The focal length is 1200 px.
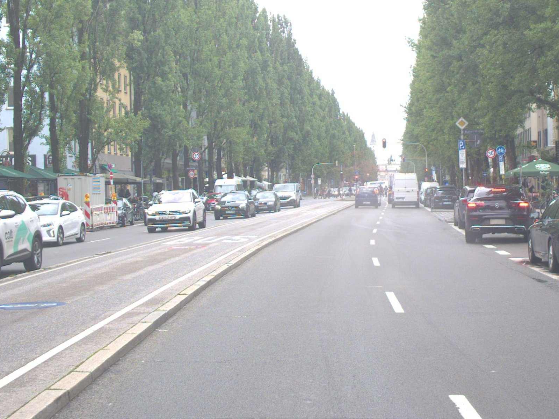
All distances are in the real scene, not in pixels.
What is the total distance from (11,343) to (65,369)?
2153mm

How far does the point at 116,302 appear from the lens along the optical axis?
1516 cm

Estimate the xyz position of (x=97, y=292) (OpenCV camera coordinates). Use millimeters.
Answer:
(-2565, 1160, 16873)

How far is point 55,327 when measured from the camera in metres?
12.7

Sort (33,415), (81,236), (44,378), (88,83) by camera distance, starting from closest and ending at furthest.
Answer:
(33,415), (44,378), (81,236), (88,83)

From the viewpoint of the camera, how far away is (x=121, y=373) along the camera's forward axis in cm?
979

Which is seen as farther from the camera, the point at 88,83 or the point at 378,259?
the point at 88,83

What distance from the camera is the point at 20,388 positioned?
8.50m

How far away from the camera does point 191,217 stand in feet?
152

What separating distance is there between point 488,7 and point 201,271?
25125 millimetres

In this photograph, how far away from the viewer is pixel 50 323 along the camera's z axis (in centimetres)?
1317

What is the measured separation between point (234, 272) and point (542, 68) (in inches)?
931

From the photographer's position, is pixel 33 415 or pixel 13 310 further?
pixel 13 310

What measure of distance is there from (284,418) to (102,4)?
60.3 meters

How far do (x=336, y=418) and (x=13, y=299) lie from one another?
9.13m

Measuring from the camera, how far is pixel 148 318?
1304 cm

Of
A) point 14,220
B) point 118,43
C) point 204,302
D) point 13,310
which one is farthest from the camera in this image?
point 118,43

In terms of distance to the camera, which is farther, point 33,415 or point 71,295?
point 71,295

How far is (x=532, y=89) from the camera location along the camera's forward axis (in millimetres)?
50314

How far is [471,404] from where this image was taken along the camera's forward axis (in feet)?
27.8

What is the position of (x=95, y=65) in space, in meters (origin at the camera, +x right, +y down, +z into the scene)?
(-10.24, -7.96, 66.62)

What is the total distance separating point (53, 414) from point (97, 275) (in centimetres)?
1227

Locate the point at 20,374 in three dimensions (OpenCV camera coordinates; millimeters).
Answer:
(-2031, 1283, 9383)
